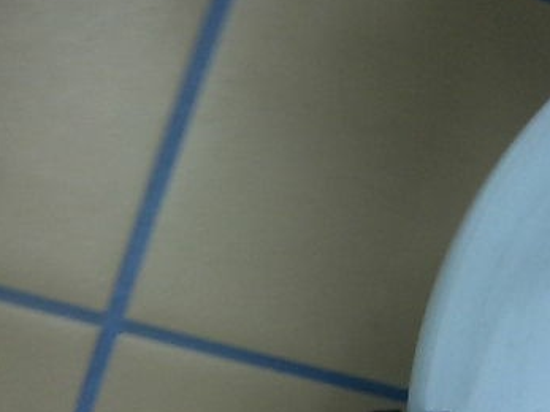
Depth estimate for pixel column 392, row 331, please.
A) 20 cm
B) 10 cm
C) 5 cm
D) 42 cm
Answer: D
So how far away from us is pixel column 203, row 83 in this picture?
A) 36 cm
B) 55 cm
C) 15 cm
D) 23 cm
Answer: A
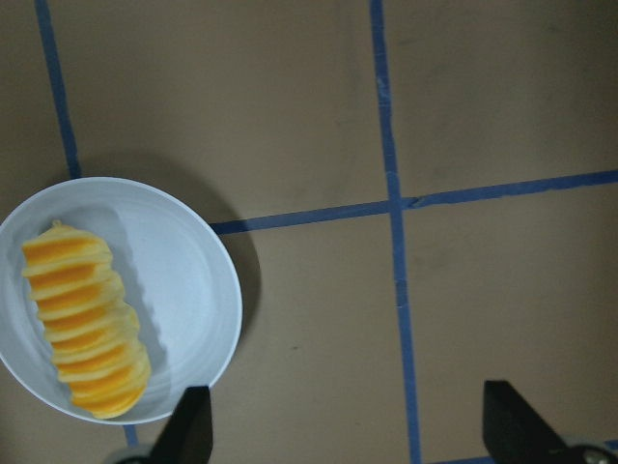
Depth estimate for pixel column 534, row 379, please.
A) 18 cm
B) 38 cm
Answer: B
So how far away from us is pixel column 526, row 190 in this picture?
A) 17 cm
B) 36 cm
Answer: B
